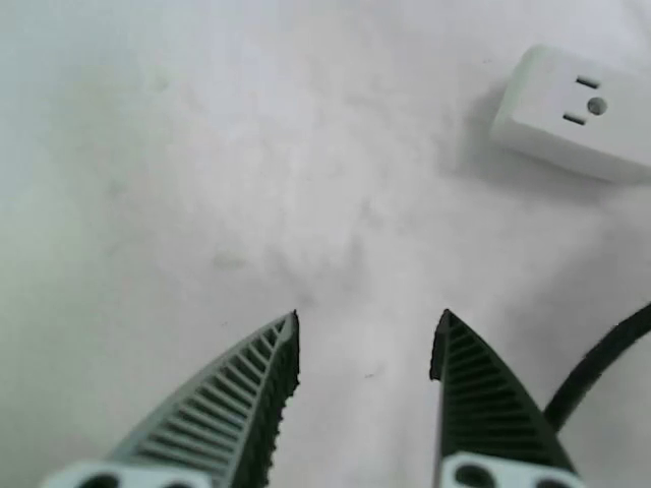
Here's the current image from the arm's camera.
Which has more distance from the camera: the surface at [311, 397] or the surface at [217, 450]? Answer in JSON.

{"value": "surface at [311, 397]"}

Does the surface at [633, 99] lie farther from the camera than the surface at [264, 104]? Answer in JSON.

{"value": false}

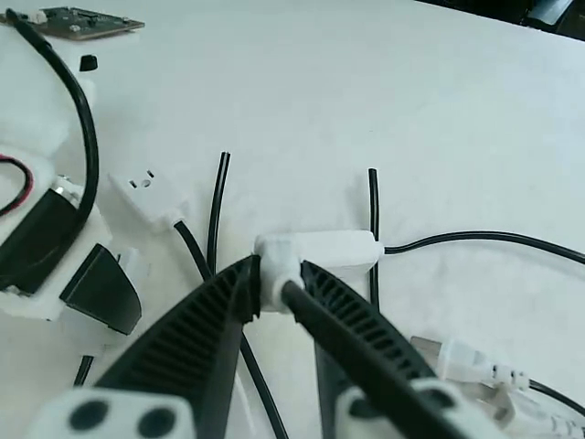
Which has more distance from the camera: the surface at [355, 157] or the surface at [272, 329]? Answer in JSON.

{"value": "surface at [355, 157]"}

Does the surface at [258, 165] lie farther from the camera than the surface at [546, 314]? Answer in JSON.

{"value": true}

